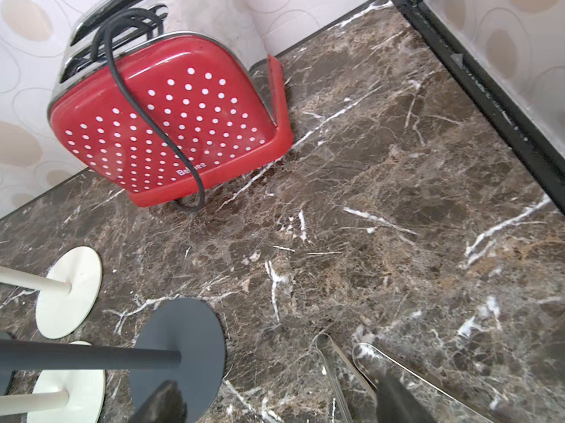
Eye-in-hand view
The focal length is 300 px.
| point (391,58) depth (from camera) (millimeters) | 424 |
| point (422,323) depth (from camera) (millimeters) | 278 |
| point (145,1) depth (from camera) (millimeters) | 322 |
| point (99,5) depth (from camera) (millimeters) | 368 |
